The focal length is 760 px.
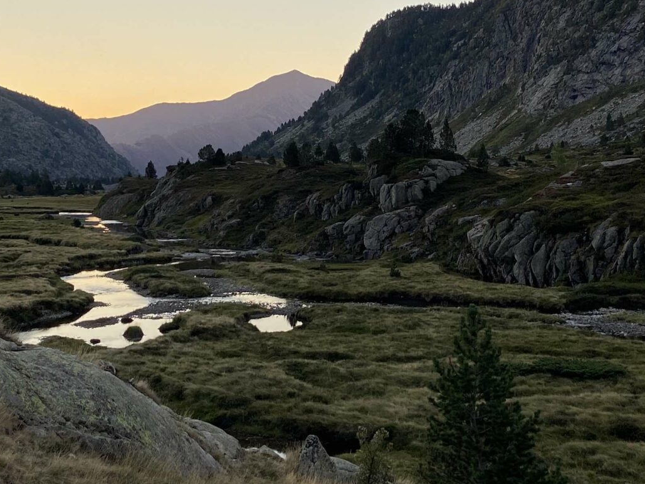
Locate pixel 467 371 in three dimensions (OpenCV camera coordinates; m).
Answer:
(5.10, 4.44, 26.97)

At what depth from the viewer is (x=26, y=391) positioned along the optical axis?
72.1 ft

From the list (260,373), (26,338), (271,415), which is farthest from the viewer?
(26,338)

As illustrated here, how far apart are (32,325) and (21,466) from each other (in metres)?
59.1

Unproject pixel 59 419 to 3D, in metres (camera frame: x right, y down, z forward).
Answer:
(-7.10, 4.75, 21.40)

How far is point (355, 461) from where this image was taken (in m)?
36.2

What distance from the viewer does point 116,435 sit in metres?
21.5

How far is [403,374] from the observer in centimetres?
5538

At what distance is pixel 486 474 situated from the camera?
24.5 metres

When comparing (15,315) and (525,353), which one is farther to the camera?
(15,315)

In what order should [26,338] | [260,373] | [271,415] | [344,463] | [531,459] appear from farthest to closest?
[26,338] > [260,373] > [271,415] > [344,463] > [531,459]

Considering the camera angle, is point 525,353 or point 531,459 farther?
point 525,353

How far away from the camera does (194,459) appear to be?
74.7ft

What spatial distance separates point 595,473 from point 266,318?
154ft

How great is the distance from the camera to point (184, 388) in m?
48.9

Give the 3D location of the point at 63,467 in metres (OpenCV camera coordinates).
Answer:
(-5.92, 5.11, 18.22)

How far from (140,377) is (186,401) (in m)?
6.33

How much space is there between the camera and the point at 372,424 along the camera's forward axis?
44.1m

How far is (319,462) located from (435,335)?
41.2 m

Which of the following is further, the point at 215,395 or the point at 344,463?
the point at 215,395

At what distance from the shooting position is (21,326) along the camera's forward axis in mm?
71717

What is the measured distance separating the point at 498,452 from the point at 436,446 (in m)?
5.28

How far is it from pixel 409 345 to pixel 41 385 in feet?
150
